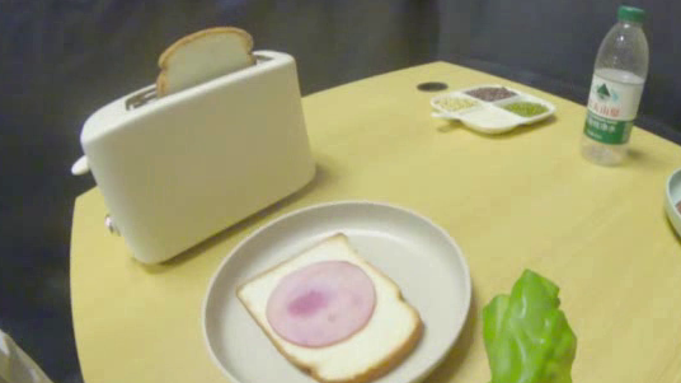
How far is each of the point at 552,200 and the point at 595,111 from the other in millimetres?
141

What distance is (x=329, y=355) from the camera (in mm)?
253

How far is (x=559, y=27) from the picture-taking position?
68.2 cm

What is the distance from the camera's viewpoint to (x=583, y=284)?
0.290 meters

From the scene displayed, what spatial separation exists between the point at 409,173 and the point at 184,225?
10.24 inches

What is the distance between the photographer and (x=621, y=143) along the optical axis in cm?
41.0

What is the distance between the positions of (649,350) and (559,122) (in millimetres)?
437

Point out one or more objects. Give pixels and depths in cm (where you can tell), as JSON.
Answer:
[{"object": "pale sleeve", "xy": [1, 367]}, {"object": "green cap", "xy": [632, 15], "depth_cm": 33.1}, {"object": "boxy white toaster", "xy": [206, 158], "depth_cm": 38.5}, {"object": "round cream plate", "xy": [427, 260], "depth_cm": 32.9}]

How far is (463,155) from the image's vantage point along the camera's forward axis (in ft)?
1.653

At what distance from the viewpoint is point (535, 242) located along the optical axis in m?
0.346

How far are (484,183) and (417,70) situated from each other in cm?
50.4

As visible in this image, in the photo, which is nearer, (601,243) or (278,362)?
(278,362)

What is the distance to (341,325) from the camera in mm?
270

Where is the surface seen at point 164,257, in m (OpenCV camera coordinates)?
(-0.190, 0.064, 0.404)

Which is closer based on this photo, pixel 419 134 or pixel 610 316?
pixel 610 316

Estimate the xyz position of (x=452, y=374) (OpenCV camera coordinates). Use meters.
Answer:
(0.069, 0.141, 0.248)

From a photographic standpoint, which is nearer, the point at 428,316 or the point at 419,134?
the point at 428,316

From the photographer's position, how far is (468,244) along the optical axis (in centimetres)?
36.3
